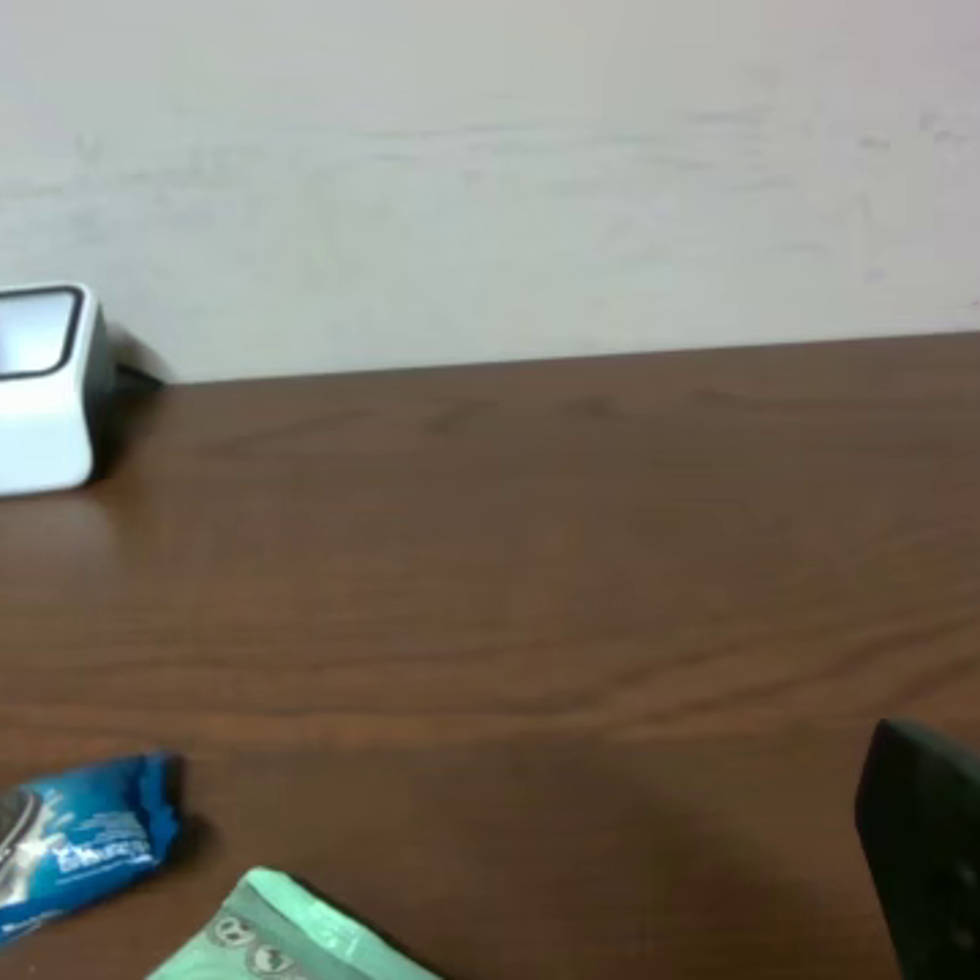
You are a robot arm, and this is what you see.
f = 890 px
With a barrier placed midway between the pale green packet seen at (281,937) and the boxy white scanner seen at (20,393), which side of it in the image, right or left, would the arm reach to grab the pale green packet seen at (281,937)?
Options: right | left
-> right
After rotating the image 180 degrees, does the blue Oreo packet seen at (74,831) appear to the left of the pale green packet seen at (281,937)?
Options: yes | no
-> no
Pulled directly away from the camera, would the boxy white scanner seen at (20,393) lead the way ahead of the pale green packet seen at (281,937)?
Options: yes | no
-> yes
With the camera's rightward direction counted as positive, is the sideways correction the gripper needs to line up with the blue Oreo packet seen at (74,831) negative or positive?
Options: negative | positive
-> negative
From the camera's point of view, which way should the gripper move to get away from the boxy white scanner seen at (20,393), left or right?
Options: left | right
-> right
